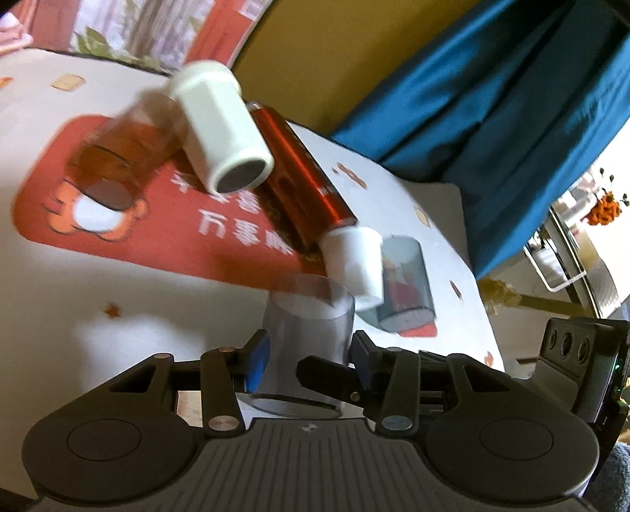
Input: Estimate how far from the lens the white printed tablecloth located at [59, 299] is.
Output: Approximately 14.3 centimeters
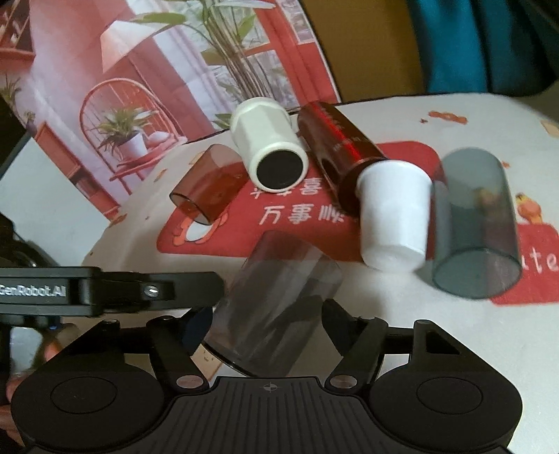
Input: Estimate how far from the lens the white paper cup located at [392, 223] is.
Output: Approximately 15.8 centimeters
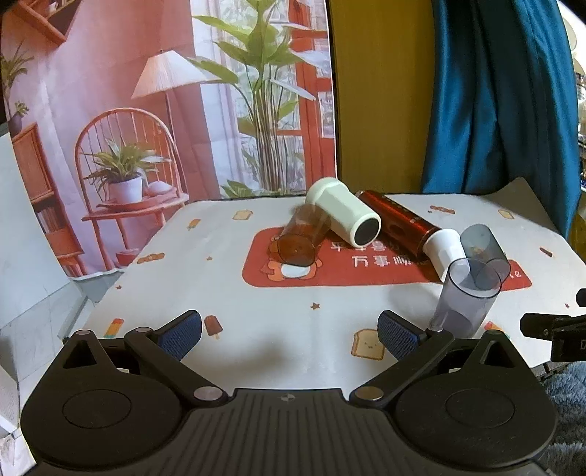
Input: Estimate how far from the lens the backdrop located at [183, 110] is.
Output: Approximately 69.1 centimeters
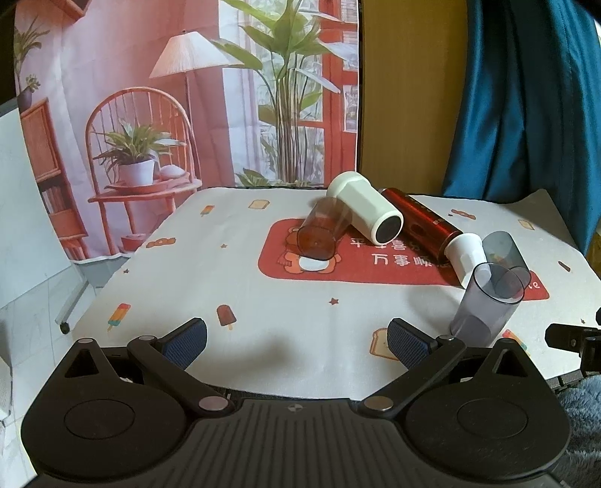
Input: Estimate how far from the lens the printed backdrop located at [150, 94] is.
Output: Approximately 64.5 centimeters
